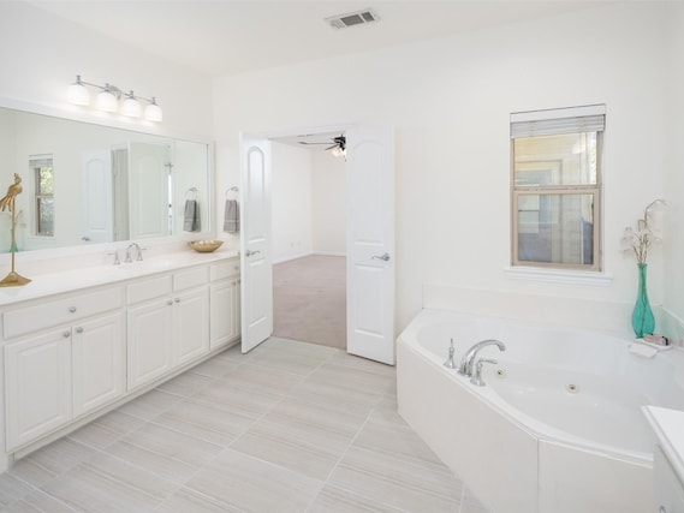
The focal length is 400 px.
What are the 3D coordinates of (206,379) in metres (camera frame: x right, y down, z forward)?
(-1.10, 0.99, 3.21)

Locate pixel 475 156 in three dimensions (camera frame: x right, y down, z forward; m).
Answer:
(1.05, -0.79, 3.23)

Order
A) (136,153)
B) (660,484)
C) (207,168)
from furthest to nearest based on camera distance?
(207,168)
(136,153)
(660,484)

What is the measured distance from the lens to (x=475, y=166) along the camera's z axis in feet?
10.6

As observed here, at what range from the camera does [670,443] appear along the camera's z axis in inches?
36.5

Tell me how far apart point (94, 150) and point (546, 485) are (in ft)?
11.5

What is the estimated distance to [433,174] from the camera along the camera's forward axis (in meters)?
3.38

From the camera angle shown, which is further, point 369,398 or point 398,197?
point 398,197

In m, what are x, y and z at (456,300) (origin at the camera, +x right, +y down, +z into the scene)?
(0.94, 0.37, 3.37)

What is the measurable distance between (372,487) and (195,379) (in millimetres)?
1797

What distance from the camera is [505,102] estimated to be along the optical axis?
3.12 meters

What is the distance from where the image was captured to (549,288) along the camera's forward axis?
3102 millimetres

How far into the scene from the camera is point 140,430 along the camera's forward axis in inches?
97.3

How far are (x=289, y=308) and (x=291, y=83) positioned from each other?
2.79 meters

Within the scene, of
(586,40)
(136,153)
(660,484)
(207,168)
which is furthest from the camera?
(207,168)

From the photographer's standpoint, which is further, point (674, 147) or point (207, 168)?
point (207, 168)

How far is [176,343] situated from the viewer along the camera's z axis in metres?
3.14

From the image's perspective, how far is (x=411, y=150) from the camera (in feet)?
11.3

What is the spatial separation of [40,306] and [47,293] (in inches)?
3.2

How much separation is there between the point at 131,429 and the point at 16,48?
2548 mm

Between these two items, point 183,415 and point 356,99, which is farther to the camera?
point 356,99

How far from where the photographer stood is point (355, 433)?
2488 millimetres

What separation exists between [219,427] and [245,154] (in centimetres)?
231
